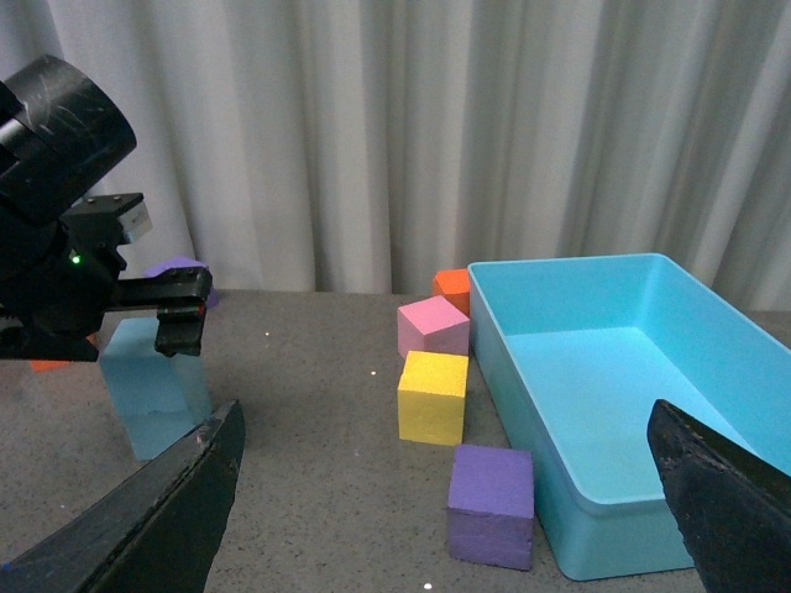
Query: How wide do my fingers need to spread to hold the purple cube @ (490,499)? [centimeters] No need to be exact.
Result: 6
